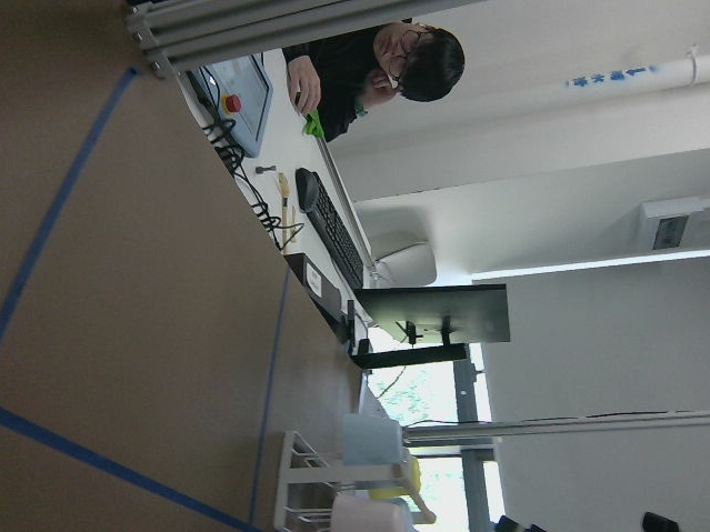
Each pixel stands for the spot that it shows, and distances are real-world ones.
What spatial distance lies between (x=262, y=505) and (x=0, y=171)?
0.411m

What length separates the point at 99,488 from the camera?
0.365m

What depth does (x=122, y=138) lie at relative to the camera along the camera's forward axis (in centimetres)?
48.3

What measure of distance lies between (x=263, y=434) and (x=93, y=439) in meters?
0.242

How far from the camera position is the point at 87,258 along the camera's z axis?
1.350 feet

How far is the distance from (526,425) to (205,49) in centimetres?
126.4

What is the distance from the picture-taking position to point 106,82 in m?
0.478

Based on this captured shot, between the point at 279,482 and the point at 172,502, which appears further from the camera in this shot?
the point at 279,482

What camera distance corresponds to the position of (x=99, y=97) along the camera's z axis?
468 mm

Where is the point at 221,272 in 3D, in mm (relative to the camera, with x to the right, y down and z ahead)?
(-148, 7, 572)

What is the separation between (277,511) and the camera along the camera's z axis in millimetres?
588

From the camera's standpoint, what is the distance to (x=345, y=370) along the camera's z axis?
898mm

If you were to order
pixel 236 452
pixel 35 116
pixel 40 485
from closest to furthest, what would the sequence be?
1. pixel 40 485
2. pixel 35 116
3. pixel 236 452

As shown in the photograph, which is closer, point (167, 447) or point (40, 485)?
point (40, 485)

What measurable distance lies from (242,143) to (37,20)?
1.445 feet

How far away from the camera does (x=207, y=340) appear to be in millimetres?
522

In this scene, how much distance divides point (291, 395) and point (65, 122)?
42.1cm

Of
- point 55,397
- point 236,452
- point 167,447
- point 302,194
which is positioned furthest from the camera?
point 302,194

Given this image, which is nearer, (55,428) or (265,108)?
(55,428)

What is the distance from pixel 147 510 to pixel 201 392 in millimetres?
119

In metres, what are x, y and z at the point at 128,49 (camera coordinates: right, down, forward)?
(-0.229, -0.219, 0.522)

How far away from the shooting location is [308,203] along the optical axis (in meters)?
1.027

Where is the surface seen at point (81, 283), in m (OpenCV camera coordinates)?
(-0.212, 0.014, 0.401)
